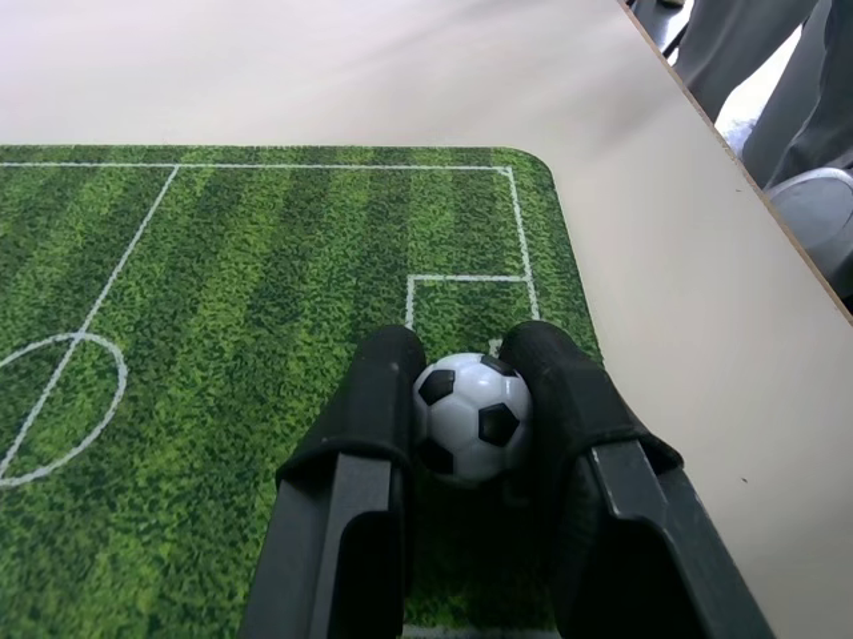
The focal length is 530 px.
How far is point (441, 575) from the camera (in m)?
0.079
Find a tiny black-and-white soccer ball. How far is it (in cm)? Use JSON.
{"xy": [469, 417], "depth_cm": 7.6}
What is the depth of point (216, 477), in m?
0.096
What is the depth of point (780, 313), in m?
0.124
